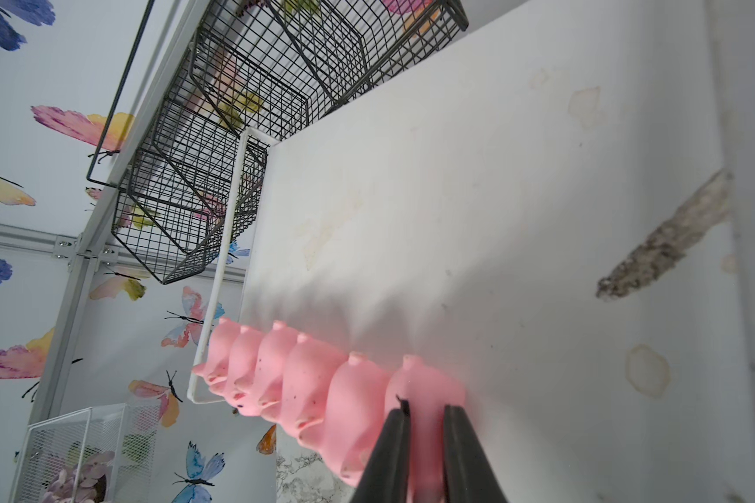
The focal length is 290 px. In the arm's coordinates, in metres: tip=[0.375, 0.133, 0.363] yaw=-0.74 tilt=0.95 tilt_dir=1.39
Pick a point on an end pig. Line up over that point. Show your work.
End pig: pixel (423, 390)
Where the gripper would land: (420, 427)
Offset right in the picture ≈ 0.003 m
Offset up in the picture ≈ 0.010 m
Picture right, in the arm's axes = (cos(yaw), sin(yaw)) = (cos(-0.74), sin(-0.74)) = (0.738, -0.674)
Picture up, in the arm's axes = (-sin(yaw), cos(yaw)) = (0.674, 0.738)
Move = offset right × picture right + offset up × picture up = 0.003 × (0.738, -0.674) + 0.010 × (0.674, 0.738) = (0.009, 0.005) m
Goal = tip + move = (0.375, 0.133) + (0.009, 0.005) = (0.384, 0.138) m
Length of the move = √(0.009² + 0.005²) = 0.010 m
Lined up before the move (within 0.02 m)? 0.010 < 0.02, so yes
